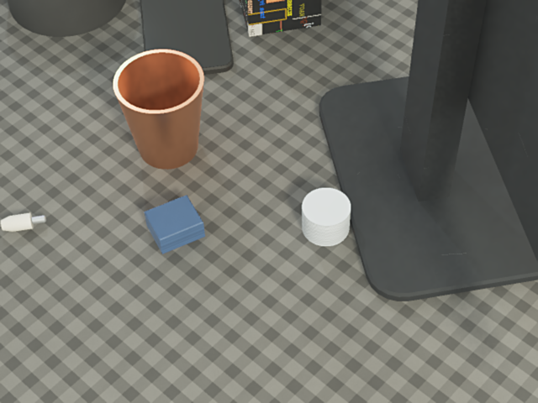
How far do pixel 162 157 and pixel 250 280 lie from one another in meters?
0.131

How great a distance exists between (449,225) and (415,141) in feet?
0.227

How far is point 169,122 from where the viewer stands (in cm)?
76.4

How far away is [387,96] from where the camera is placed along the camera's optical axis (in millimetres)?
851

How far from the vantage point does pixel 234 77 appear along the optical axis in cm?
88.3

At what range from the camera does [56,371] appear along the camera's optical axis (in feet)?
2.310

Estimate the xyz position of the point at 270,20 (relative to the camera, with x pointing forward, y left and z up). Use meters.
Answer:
(0.905, -0.001, 0.163)

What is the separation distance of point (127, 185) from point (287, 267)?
0.152m

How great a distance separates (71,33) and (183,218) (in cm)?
25.7

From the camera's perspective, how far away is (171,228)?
0.757 m

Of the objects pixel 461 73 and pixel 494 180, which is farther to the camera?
pixel 494 180

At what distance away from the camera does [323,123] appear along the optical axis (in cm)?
83.6

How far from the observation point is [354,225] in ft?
2.518

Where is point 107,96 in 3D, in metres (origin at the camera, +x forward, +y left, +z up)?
(0.872, 0.141, 0.091)

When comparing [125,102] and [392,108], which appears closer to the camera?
[125,102]

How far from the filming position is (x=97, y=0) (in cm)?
90.5

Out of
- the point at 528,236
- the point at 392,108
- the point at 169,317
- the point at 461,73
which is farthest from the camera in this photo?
the point at 392,108
